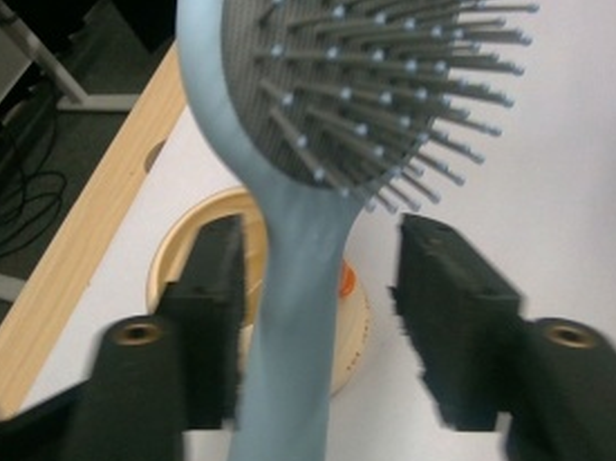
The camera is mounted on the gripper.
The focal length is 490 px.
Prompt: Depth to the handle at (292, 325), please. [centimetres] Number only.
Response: 10.7

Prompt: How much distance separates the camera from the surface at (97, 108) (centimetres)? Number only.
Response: 177.4

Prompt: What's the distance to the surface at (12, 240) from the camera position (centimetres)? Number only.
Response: 152.4

